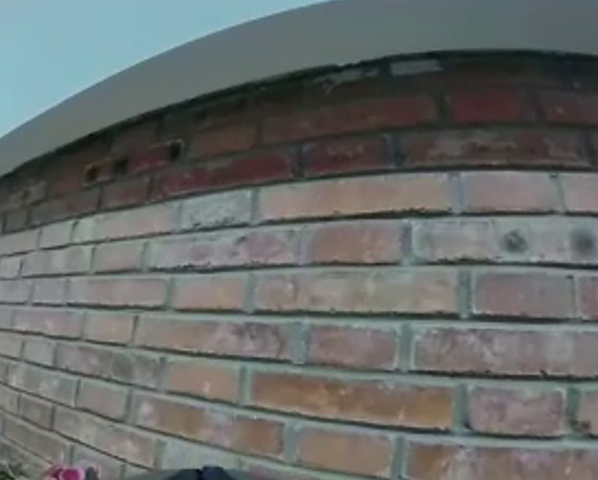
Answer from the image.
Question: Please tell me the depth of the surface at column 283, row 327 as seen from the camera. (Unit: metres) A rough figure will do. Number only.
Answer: 0.38

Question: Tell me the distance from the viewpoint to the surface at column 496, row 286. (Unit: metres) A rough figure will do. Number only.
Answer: 0.34

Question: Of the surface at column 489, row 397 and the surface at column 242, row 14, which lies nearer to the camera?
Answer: surface at column 489, row 397

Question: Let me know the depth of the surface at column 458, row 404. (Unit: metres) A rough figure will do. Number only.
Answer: 0.31

